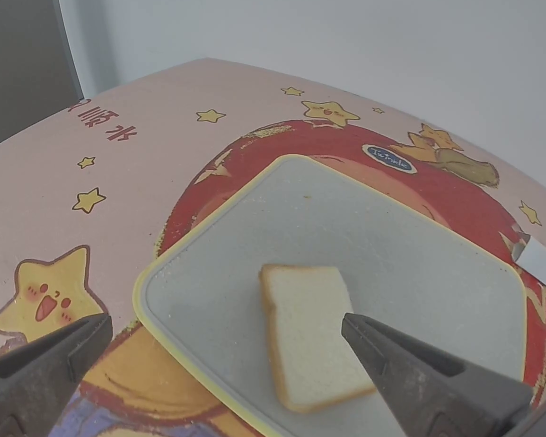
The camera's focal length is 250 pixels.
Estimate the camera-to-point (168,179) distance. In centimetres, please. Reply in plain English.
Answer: It's 20.1cm away.
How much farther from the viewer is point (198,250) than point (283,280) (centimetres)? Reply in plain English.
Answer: 2.1cm.
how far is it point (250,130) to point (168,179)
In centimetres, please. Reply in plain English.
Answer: About 11.8cm.
